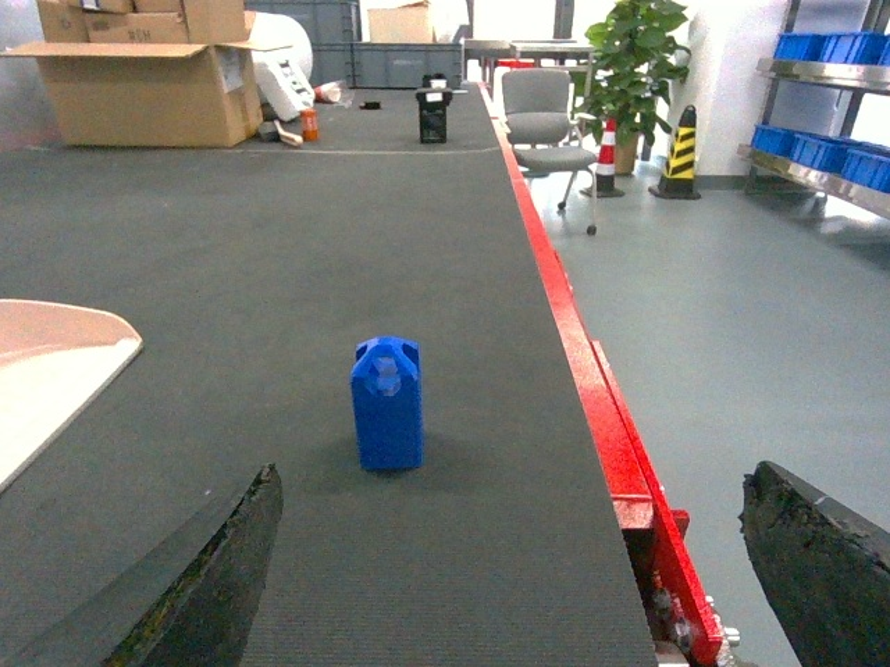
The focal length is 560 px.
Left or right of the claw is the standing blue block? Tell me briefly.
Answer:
Looks like left.
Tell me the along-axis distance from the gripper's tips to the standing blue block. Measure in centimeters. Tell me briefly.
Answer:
Approx. 23.0 cm.
